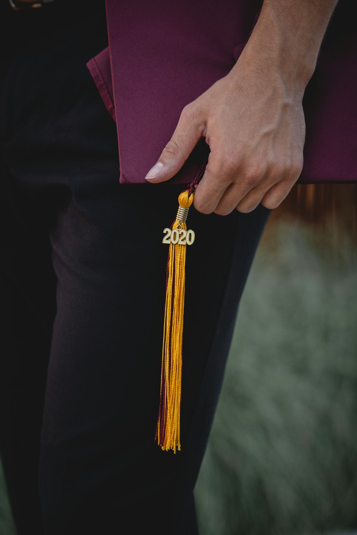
Next: point column 68, row 304 or point column 243, row 88, which is closer to the camera?
A. point column 68, row 304 B. point column 243, row 88
-> B.
what is distance between the gold 2020 charm at column 178, row 236 and the graduation tassel at column 174, row 321
A. 150 millimetres B. 39 millimetres C. 76 millimetres
-> C.
Estimate the camera's range to point column 244, row 232.
A. 531 millimetres B. 1026 millimetres
-> A.
Along the viewing direction, how far away is the graduation tassel?
A. 487 millimetres B. 347 millimetres
-> A.
Please report the distance between the lens and the gold 2020 charm.
A. 470 millimetres B. 792 millimetres
-> A.
Estimate how far from the lens point column 137, row 54 is.
A. 914 millimetres B. 1797 millimetres C. 465 millimetres D. 236 millimetres
-> C.
